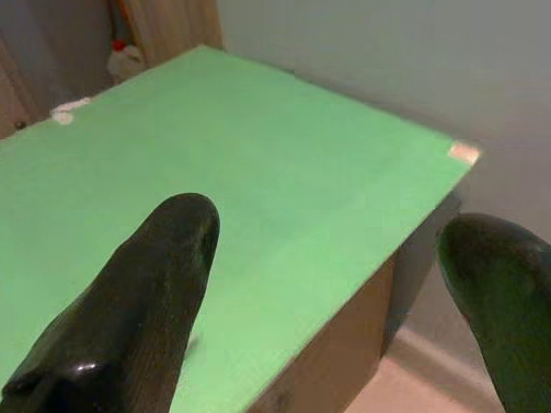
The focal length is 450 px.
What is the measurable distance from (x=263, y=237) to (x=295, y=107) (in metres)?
0.20

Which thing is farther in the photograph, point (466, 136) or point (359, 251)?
point (466, 136)

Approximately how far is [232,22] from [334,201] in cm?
35.1

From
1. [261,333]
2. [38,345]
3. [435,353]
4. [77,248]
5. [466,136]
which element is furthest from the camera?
[435,353]

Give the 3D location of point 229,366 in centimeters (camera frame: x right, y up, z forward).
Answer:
(-3.0, -10.5, 29.2)

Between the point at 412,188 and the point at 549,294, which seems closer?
the point at 549,294

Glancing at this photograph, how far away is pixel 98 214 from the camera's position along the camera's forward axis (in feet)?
1.32

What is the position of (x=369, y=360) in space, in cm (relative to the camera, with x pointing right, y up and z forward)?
(15.8, -25.8, 73.0)

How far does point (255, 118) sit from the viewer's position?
0.49 meters

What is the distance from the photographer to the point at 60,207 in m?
0.41

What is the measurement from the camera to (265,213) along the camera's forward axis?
387 mm

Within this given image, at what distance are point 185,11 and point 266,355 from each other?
761 mm

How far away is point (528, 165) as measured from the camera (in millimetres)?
439

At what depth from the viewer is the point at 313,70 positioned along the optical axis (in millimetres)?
557

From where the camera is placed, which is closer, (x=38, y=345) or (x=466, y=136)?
(x=38, y=345)

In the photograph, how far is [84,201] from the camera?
16.49 inches

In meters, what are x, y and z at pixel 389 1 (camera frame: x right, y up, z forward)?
(0.116, 0.209, 0.434)

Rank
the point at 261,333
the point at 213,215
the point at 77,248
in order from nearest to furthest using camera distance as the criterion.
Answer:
the point at 213,215
the point at 261,333
the point at 77,248

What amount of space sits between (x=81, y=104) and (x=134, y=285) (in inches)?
21.26

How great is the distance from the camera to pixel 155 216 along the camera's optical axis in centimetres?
9.0

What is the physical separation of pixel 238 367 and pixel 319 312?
0.07 m

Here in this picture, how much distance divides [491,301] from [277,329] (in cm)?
24.1

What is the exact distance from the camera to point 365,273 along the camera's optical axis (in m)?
0.34
